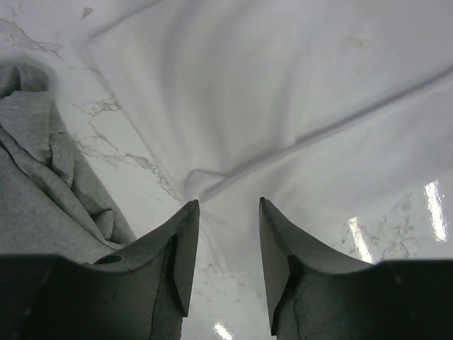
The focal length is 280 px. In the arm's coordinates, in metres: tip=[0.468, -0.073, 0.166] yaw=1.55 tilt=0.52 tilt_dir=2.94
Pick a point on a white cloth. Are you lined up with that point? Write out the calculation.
White cloth: at (310, 105)
Spot straight below the gripper: (213, 136)
Offset right in the image ≈ 0.103 m
Offset up in the image ≈ 0.030 m
Image right, in the arm's axes = (cos(yaw), sin(yaw)) = (cos(1.55), sin(1.55)) = (0.021, 1.000)
Image up, in the arm's axes = (-sin(yaw), cos(yaw)) = (-1.000, 0.021)
Move = offset right × image right + offset up × image up = 0.103 × (0.021, 1.000) + 0.030 × (-1.000, 0.021) = (-0.028, 0.104) m
New position = tip + move = (0.468, -0.073) + (-0.028, 0.104) = (0.440, 0.031) m
Length of the move = √((-0.028)² + 0.104²) = 0.108 m
Lined up (within 0.02 m)? 0.108 ≥ 0.02, so no
